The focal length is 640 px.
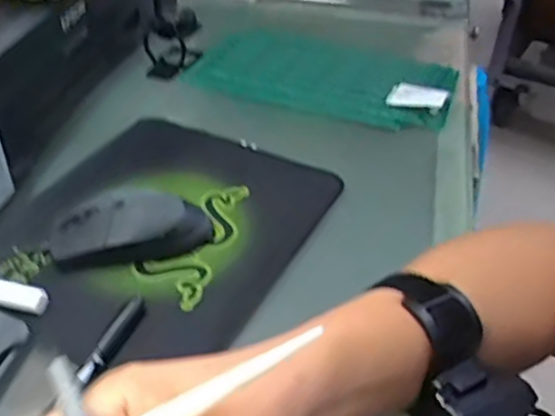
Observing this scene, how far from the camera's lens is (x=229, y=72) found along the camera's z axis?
25.81 inches

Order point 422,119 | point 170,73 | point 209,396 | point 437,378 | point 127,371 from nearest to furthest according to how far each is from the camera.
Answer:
1. point 209,396
2. point 127,371
3. point 437,378
4. point 422,119
5. point 170,73

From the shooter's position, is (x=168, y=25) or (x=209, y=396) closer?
(x=209, y=396)

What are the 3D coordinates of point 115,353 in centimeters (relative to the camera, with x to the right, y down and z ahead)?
(-9.8, 8.8, 38.5)

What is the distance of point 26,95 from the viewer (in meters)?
0.49

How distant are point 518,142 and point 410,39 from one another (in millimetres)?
938

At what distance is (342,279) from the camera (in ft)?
1.52

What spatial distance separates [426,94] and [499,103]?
963 millimetres

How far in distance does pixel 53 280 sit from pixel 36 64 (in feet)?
0.59

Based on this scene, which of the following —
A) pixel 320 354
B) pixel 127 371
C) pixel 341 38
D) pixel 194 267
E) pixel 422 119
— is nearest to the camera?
pixel 127 371

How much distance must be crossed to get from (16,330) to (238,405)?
0.21 m

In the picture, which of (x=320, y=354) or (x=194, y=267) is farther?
(x=194, y=267)

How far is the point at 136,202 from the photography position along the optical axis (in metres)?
0.44

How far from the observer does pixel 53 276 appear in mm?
436

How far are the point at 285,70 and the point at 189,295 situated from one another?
31.5 centimetres

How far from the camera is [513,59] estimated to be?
156.6cm

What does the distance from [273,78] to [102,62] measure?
0.583 feet

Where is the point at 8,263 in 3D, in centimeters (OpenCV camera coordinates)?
(-19.0, 3.9, 44.6)

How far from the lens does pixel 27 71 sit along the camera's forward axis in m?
0.49

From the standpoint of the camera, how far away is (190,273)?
441 mm

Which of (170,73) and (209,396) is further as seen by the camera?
(170,73)

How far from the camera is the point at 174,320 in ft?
1.36

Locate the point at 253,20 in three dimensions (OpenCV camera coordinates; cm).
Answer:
(-3.2, -25.3, 85.4)
